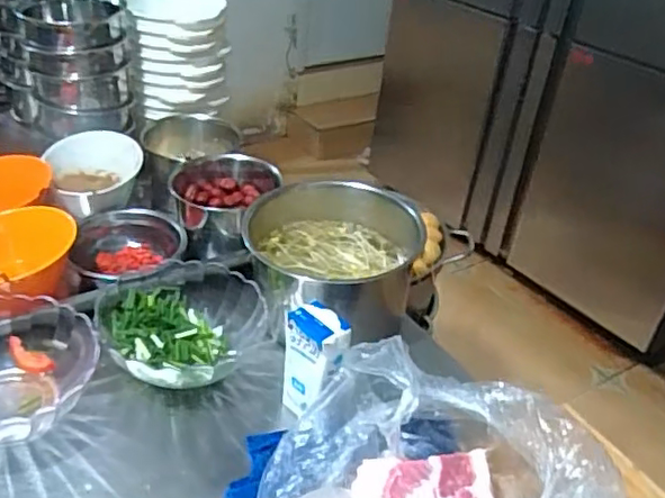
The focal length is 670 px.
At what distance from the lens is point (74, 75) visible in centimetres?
105.9

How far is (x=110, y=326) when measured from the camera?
78.1 cm

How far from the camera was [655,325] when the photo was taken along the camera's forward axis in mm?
2082

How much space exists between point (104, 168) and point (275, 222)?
0.331 meters

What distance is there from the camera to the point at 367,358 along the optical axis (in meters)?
0.666

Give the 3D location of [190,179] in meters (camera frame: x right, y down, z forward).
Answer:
(-0.222, -0.108, 1.034)

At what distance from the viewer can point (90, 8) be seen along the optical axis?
1167 mm

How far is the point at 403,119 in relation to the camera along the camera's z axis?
6.776 feet

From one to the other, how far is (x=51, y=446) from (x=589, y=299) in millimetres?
1879

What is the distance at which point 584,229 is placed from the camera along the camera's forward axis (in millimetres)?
2194

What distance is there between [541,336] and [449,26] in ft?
3.360

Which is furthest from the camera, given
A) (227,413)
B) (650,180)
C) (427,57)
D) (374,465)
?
(650,180)

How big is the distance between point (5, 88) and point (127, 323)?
33.44 inches

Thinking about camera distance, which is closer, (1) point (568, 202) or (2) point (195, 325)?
(2) point (195, 325)

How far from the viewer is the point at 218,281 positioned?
927 millimetres

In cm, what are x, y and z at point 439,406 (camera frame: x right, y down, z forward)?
(10.0, 14.9, 64.8)

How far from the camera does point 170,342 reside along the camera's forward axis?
2.621 ft

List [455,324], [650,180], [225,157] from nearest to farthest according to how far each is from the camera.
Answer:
1. [225,157]
2. [650,180]
3. [455,324]

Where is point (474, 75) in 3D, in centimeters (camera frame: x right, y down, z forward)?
(37.8, -46.8, 187.6)

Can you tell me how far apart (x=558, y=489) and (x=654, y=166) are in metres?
1.743

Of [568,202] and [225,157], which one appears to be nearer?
[225,157]

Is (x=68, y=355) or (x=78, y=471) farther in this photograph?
(x=68, y=355)

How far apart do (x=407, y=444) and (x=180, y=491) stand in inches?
9.02
